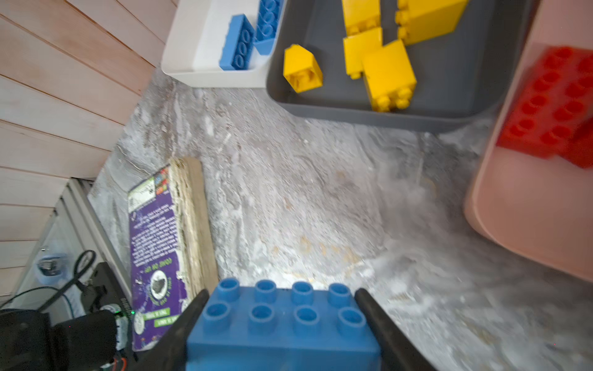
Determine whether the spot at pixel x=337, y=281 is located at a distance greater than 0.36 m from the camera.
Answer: No.
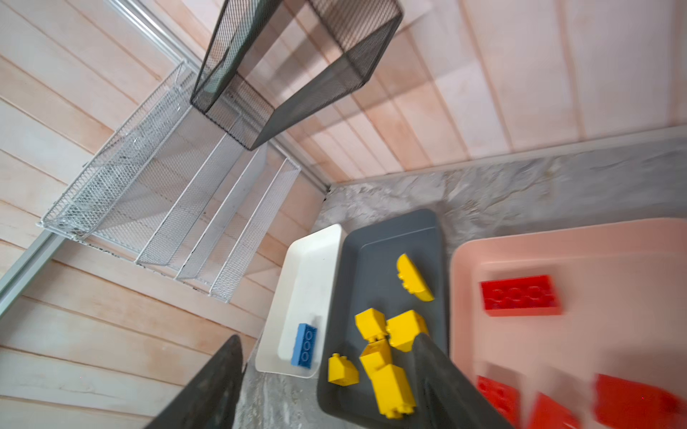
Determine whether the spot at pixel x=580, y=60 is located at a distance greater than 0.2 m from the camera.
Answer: Yes.
